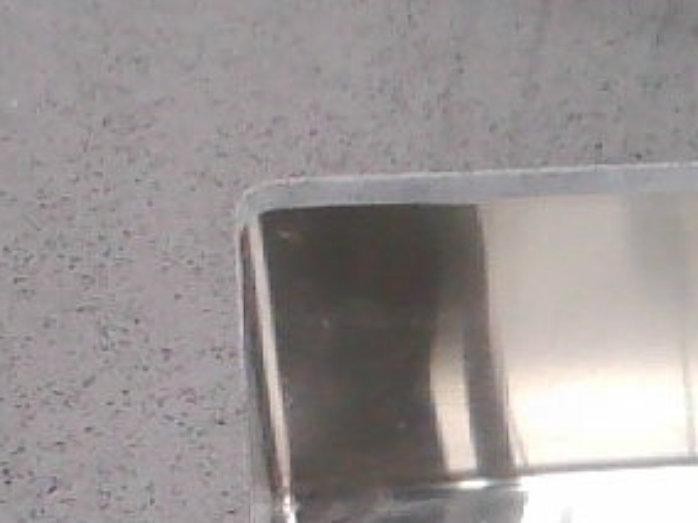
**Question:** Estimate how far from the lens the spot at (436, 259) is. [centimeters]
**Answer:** around 48.2 cm

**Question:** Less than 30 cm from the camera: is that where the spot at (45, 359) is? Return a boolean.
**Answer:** false

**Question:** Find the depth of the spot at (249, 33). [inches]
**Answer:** around 20.5 in

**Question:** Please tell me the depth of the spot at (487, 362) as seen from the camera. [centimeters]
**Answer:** around 52.6 cm

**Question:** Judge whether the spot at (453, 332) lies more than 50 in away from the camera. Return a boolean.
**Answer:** false

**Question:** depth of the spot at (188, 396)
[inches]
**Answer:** around 15.0 in

